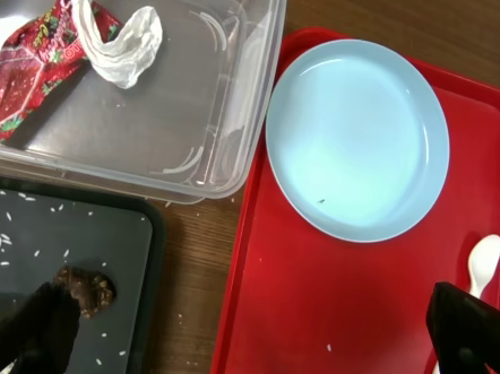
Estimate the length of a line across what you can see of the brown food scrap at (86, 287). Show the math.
Physical span ≈ 4.3 cm
Opposite edges: (67, 266), (106, 308)
Span in pixels = √((106 − 67)² + (308 − 266)²) = 57 px
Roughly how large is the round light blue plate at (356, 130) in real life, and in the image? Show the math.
Physical span ≈ 18.5 cm
Opposite edges: (357, 41), (357, 241)
Span in pixels = 241 − 41 = 200 px
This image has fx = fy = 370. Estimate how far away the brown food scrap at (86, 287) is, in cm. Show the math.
Distance = focal length × physical span / span in pixels = 370 × 4.3 / 57 = 27.9 cm
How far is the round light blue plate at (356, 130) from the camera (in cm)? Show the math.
Distance = focal length × physical span / span in pixels = 370 × 18.5 / 200 = 34.2 cm
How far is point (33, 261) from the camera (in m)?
0.271
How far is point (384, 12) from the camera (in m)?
0.379
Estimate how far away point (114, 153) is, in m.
0.293
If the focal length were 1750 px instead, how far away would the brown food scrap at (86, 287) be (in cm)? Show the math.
Distance = focal length × physical span / span in pixels = 1750 × 4.3 / 57 = 132.0 cm
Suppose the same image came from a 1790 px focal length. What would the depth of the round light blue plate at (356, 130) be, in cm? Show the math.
Distance = focal length × physical span / span in pixels = 1790 × 18.5 / 200 = 165.6 cm
